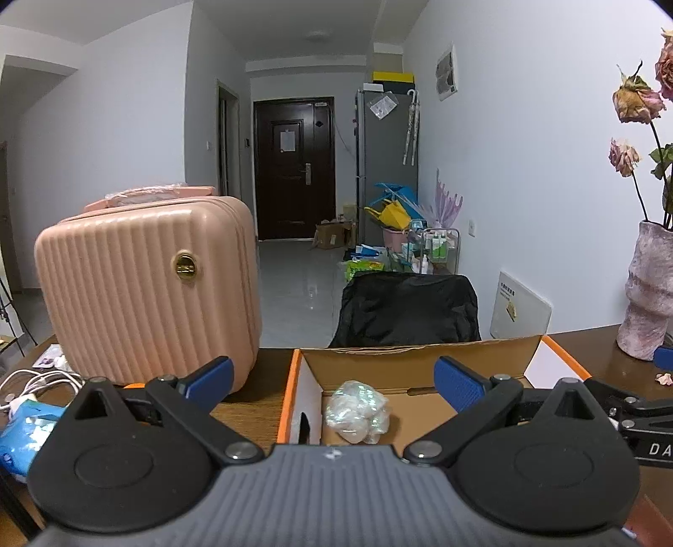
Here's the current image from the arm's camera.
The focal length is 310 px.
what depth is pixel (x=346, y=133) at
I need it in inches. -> 165.9 inches
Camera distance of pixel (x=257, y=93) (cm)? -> 392.5 centimetres
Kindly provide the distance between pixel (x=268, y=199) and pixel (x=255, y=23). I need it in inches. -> 101.8 inches
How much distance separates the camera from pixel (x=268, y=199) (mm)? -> 4511 millimetres
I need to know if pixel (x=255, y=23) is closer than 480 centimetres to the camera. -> Yes
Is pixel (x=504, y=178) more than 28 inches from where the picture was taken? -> Yes
